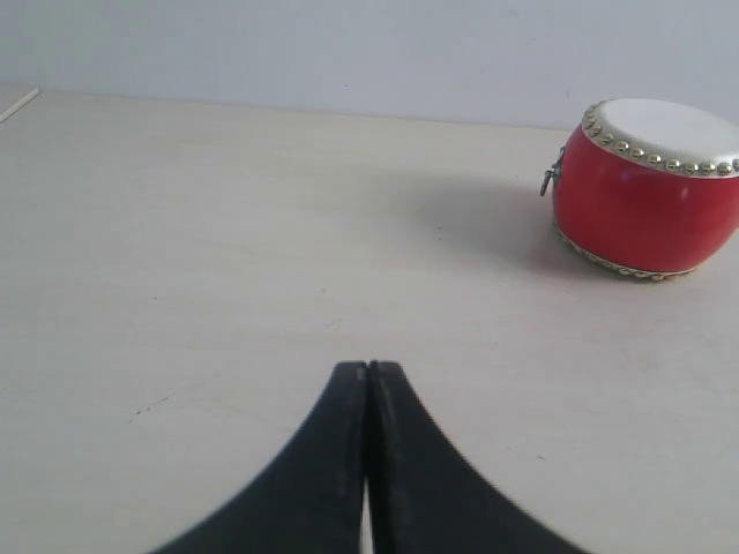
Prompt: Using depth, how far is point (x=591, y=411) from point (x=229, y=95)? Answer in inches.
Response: Approx. 20.6 inches

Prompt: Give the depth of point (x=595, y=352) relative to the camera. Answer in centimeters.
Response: Approx. 38.1 centimeters

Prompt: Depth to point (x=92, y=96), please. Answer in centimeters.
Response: Approx. 67.1 centimeters

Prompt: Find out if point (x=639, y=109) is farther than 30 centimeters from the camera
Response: Yep

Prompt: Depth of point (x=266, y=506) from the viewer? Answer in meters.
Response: Approx. 0.067 meters

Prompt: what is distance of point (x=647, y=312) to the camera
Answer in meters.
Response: Approx. 0.417 meters

